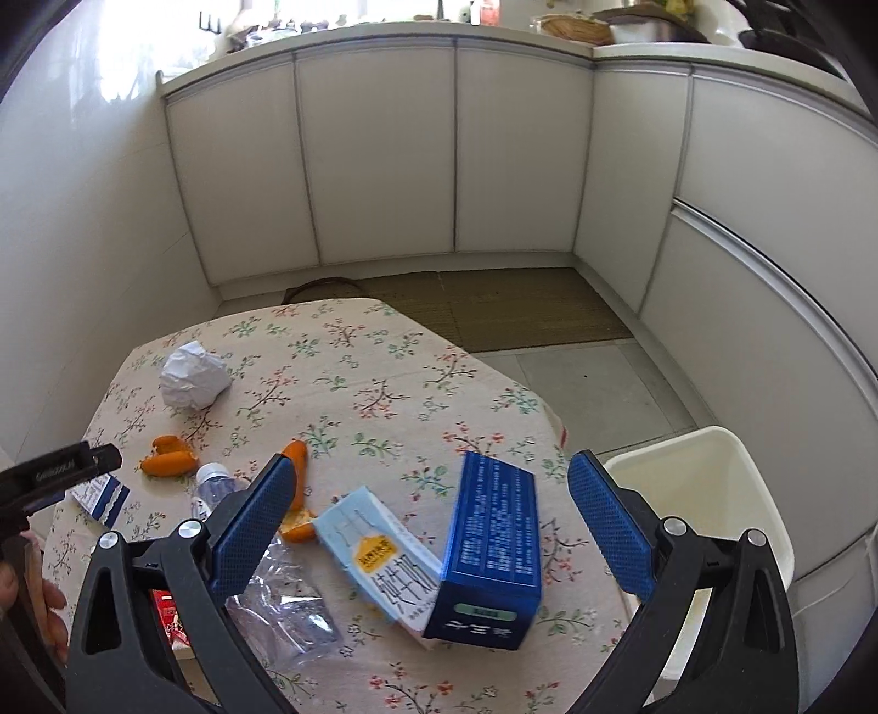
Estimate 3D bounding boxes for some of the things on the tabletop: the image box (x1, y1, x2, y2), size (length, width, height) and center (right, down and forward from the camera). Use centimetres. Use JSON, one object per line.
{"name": "blue box", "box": [423, 451, 542, 650], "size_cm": [12.5, 5.4, 7.7], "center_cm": [3.2, 12.1, 18.5]}

